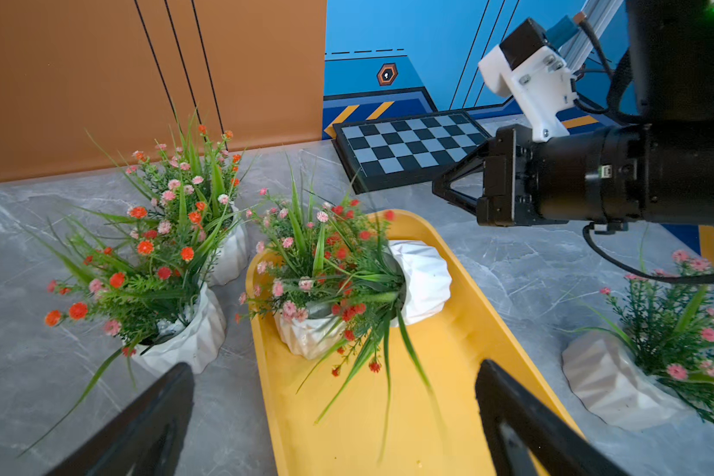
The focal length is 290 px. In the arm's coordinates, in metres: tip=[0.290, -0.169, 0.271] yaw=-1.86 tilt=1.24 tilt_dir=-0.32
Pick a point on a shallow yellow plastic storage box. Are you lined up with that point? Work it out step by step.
Shallow yellow plastic storage box: at (464, 336)
Where the gripper would land if it went straight down: (310, 464)
Offset right in the image ≈ 0.180 m
Offset up in the image ≈ 0.113 m
Image right, in the arm's axes = (cos(yaw), sin(yaw)) = (cos(-1.86), sin(-1.86)) = (-0.285, -0.958)
Image up, in the arm's axes = (-sin(yaw), cos(yaw)) = (0.958, -0.285)
Move = offset right × image right + offset up × image up = 0.180 × (-0.285, -0.958) + 0.113 × (0.958, -0.285) = (0.057, -0.205) m
Target = tip + move = (0.290, -0.169) + (0.057, -0.205) = (0.347, -0.374) m
Length of the move = √(0.057² + (-0.205)²) = 0.213 m
Lined up (within 0.02 m)? 0.213 ≥ 0.02, so no
